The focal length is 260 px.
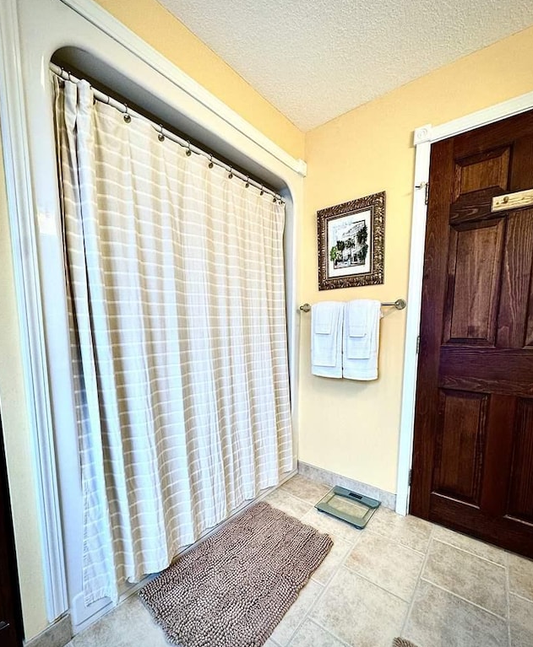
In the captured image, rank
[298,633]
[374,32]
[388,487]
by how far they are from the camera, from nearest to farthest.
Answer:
[298,633] → [374,32] → [388,487]

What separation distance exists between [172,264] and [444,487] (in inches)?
70.6

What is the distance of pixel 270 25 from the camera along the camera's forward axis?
1.13 meters

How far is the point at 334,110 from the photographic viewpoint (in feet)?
5.26

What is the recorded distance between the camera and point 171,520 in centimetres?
116

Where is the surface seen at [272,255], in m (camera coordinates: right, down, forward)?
(0.04, -0.44, 1.69)

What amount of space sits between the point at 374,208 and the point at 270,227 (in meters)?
0.62

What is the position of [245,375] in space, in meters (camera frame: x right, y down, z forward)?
(-0.12, 0.29, 1.47)

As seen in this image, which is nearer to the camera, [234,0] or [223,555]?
[234,0]

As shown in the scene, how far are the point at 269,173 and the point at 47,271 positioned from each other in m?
1.30

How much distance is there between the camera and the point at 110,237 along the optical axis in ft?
3.16

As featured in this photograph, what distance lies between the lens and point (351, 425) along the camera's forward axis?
1.70 m

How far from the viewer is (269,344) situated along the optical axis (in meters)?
1.63

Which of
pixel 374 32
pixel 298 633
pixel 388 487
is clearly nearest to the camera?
pixel 298 633

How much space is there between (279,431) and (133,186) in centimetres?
156

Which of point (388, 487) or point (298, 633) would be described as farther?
point (388, 487)

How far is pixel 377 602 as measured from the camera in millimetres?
1045

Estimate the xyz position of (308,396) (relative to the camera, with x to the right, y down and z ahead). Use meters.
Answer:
(0.30, 0.52, 1.88)

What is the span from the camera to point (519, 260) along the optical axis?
3.87ft

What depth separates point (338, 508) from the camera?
1.58 meters

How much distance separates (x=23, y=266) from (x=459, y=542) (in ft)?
7.17

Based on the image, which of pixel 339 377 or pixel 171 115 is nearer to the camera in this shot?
pixel 171 115

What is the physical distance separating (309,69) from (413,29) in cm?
46
